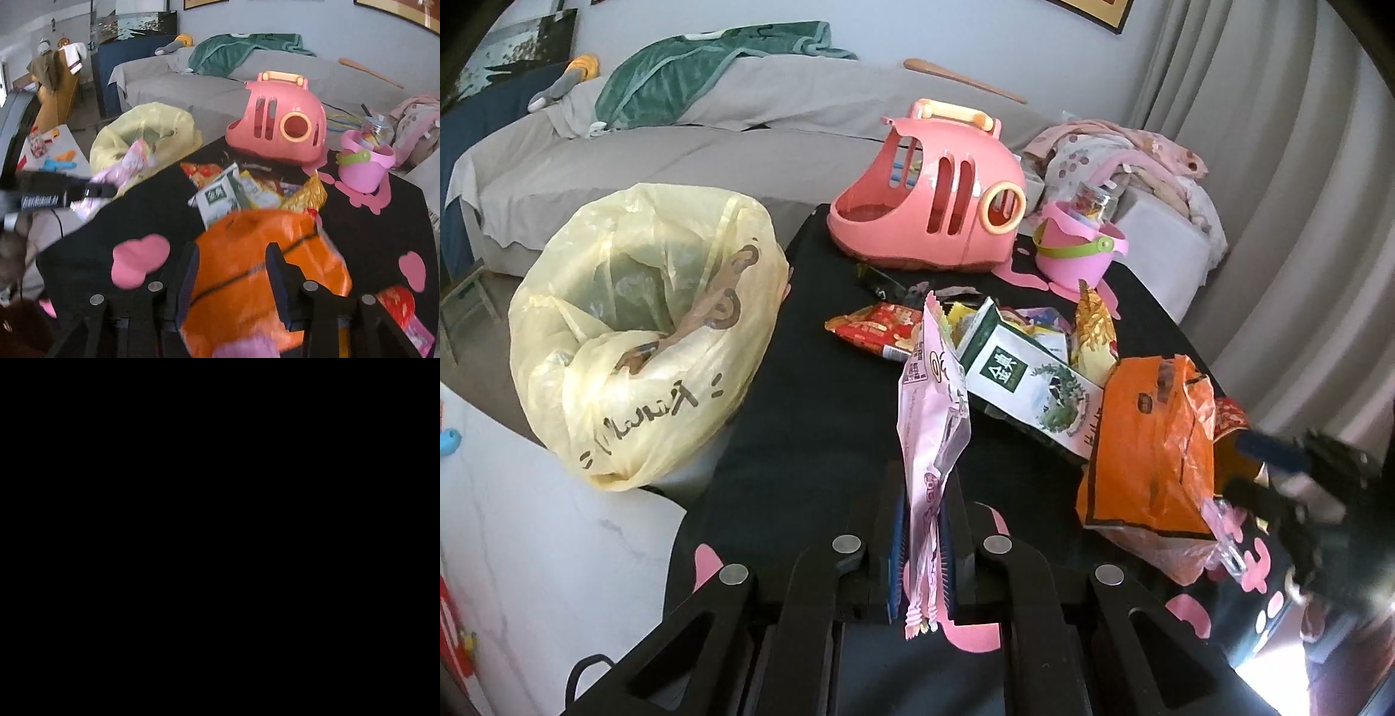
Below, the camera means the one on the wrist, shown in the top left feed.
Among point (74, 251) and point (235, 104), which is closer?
point (74, 251)

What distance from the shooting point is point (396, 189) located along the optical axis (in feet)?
1.05

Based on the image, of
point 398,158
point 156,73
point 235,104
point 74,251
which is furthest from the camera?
point 156,73

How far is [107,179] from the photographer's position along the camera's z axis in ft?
0.66

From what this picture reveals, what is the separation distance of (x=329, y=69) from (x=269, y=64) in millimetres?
426

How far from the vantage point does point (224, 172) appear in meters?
0.28

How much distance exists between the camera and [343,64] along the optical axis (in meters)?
0.96

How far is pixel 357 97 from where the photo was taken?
0.89 metres

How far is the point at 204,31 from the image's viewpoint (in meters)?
1.73

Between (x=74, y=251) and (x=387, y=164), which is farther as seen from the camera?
(x=387, y=164)

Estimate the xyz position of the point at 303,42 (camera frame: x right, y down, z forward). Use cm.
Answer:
(58.2, -101.7, 114.8)

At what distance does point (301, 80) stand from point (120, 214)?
401mm

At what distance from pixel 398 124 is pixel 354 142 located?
51.9 cm

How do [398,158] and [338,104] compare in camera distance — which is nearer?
[398,158]

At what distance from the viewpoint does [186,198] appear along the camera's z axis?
314 millimetres

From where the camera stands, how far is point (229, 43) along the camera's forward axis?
54.88 inches

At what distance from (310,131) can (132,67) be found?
1.91m

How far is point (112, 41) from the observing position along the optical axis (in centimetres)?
156.1

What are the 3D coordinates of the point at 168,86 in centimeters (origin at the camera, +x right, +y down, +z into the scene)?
(-36.8, -65.7, 130.0)

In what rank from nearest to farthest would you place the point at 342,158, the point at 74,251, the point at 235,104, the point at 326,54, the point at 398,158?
the point at 74,251
the point at 342,158
the point at 398,158
the point at 235,104
the point at 326,54

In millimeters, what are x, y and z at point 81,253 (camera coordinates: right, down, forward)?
(-197, 98, 221)

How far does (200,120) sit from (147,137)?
511 millimetres

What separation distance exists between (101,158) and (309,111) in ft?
1.36
